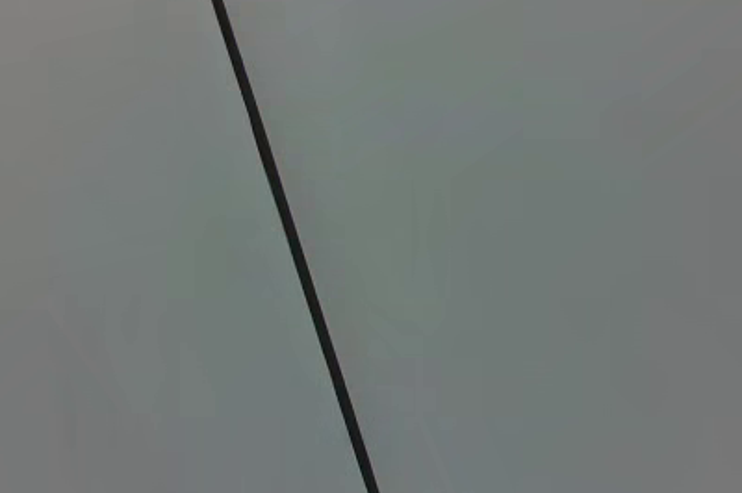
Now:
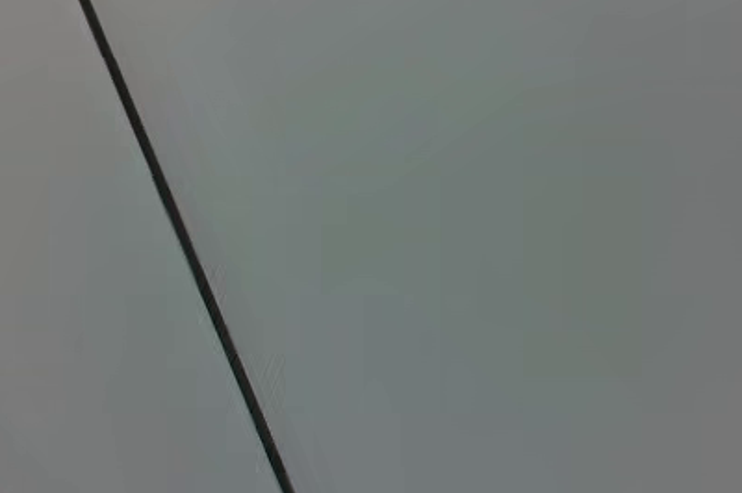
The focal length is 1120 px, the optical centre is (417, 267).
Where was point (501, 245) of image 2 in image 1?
[607, 239]
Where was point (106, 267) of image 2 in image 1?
[202, 228]
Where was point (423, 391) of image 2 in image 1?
[513, 383]
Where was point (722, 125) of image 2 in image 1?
out of view
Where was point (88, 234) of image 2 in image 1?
[186, 193]
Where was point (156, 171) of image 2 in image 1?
[260, 134]
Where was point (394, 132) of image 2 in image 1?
[505, 113]
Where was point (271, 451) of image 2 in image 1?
[353, 429]
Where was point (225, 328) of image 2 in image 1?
[316, 300]
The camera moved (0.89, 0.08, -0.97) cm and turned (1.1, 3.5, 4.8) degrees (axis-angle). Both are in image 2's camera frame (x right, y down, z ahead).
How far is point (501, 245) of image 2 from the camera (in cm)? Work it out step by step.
In image 1: (607, 239)
Lens distortion: small
With the camera's turn undone = (607, 239) rotated by (-1.1, -3.5, -4.8) degrees = (535, 248)
Disparity in x = 535 - 501 = 34 px
Pixels from centre = 535 - 417 = 118 px
Depth = (focal length · move right - pixels from centre · move ahead) / disparity = (1120 · 0.89 - 118 · (-0.97)) / 34 = (996.8 - (-114.46)) / 34 = 1111.26 / 34 = 32.7 cm
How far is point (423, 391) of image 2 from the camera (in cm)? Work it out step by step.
In image 1: (513, 383)
Lens distortion: small
With the camera's turn undone = (513, 383) rotated by (-1.1, -3.5, -4.8) degrees = (455, 399)
Disparity in x = 455 - 423 = 32 px
Pixels from centre = 455 - 417 = 38 px
Depth = (focal length · move right - pixels from centre · move ahead) / disparity = (1120 · 0.89 - 38 · (-0.97)) / 32 = (996.8 - (-36.86)) / 32 = 1033.66 / 32 = 32.3 cm
